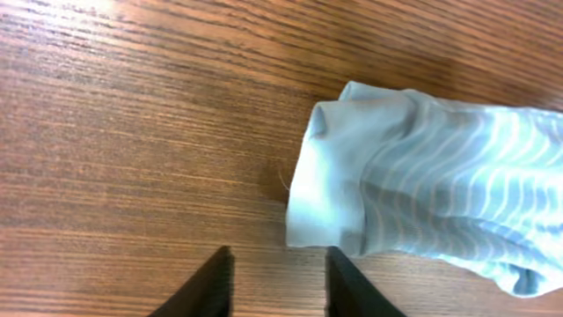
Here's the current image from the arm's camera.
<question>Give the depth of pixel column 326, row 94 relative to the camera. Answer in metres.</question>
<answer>0.119</answer>
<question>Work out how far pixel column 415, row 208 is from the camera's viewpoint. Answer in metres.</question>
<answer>0.132</answer>
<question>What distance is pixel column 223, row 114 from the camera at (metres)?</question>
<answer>0.115</answer>
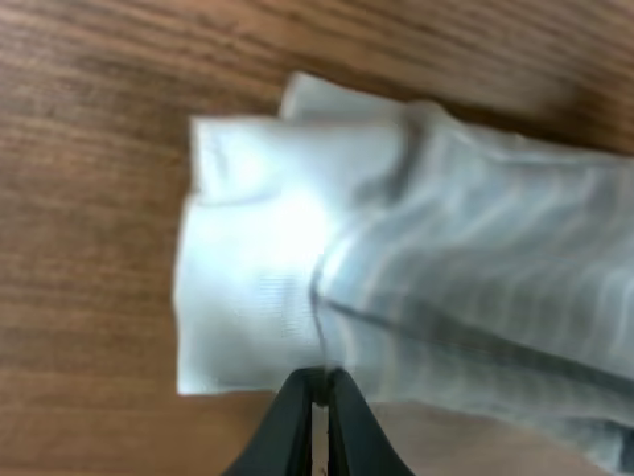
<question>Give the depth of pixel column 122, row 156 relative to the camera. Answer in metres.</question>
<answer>0.087</answer>
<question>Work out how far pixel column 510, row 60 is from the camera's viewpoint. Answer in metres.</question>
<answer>0.091</answer>
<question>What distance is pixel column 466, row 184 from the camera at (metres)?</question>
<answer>0.100</answer>
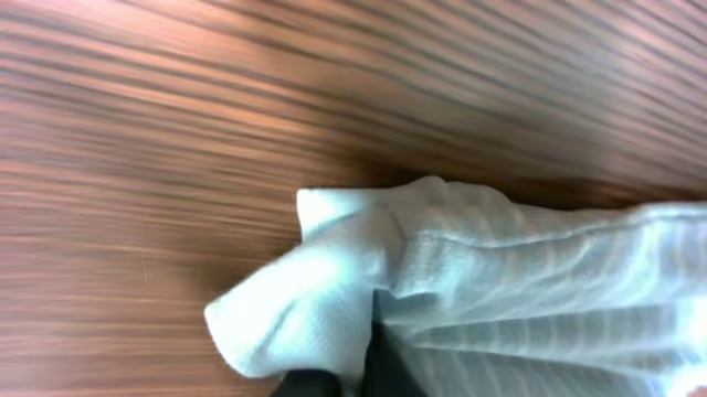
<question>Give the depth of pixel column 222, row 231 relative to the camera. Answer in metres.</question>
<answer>0.077</answer>
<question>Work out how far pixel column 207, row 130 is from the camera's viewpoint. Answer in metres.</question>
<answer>0.065</answer>
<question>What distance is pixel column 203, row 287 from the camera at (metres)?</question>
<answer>0.084</answer>
